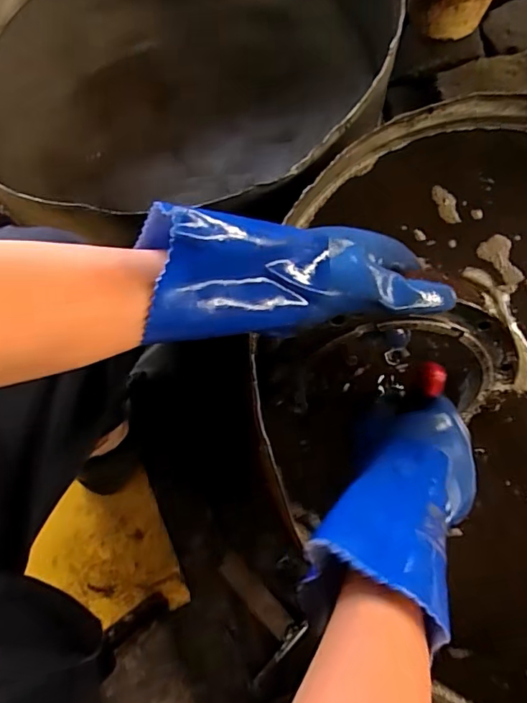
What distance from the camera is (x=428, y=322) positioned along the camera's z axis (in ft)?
1.40

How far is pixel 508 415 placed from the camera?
51.5 centimetres

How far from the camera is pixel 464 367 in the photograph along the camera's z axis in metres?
0.52

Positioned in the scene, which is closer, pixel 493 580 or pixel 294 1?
pixel 493 580

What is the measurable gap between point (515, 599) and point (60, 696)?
1.221ft

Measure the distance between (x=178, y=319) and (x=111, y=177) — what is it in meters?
0.48

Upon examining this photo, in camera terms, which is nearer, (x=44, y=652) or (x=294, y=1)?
(x=44, y=652)

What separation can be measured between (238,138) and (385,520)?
58.6 centimetres

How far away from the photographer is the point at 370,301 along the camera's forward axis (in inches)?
14.57

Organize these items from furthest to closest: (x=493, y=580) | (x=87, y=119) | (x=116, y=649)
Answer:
1. (x=87, y=119)
2. (x=116, y=649)
3. (x=493, y=580)

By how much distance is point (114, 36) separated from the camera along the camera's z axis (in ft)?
2.64

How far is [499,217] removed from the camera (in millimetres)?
557

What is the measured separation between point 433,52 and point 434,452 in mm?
849

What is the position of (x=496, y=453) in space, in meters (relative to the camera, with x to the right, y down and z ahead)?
(0.226, 0.097, 0.510)

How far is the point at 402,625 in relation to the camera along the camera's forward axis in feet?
0.94

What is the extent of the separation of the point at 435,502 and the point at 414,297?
138 millimetres

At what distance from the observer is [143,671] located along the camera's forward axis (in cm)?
77.3

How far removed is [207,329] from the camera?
37.7 centimetres

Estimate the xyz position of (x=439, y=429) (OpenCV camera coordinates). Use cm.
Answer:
(12.9, 5.5, 38.4)

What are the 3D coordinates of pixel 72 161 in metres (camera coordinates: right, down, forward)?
(-0.273, -0.274, 0.746)

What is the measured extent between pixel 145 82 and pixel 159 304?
587mm

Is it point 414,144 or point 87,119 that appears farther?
point 87,119

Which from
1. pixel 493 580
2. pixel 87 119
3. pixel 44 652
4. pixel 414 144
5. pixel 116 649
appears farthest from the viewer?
pixel 87 119
